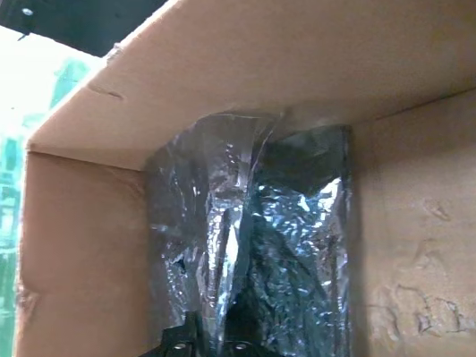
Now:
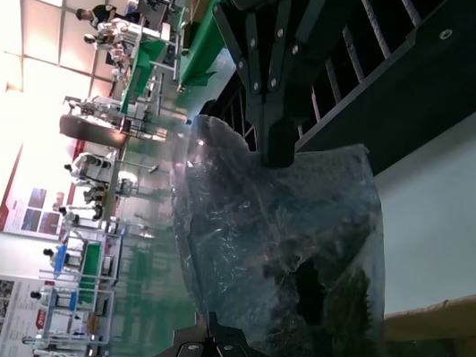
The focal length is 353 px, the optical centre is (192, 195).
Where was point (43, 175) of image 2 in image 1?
out of view
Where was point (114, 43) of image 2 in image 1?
out of view
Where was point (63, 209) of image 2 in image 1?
out of view
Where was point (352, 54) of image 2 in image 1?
out of view
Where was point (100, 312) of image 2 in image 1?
out of view
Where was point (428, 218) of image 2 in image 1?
out of view
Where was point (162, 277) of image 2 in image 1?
hidden
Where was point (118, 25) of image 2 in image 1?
out of view
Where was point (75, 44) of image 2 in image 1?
out of view
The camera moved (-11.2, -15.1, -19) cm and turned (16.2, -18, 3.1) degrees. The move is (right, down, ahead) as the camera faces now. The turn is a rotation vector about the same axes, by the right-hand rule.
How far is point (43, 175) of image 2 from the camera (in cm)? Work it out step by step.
Match in image 1: out of view, so can't triangulate
Depth by eye ≈ 813.3 cm
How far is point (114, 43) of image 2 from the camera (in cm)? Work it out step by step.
Match in image 1: out of view, so can't triangulate
Depth by eye ≈ 564.2 cm
